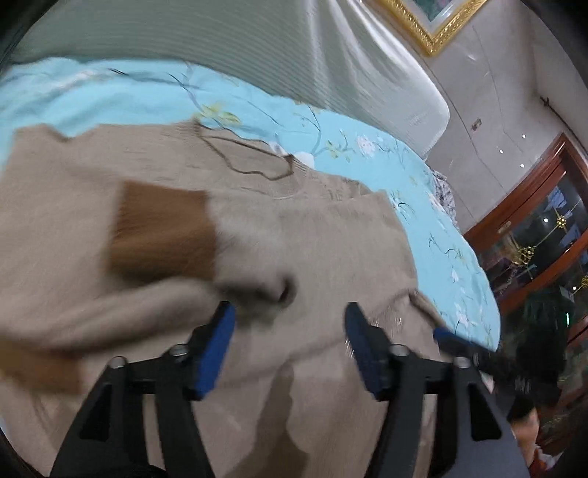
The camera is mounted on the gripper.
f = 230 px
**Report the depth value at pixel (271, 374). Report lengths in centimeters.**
13.8

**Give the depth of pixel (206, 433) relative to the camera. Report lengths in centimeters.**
9.7

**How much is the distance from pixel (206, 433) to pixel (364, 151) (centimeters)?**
54.3

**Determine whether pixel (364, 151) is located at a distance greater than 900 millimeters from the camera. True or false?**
false

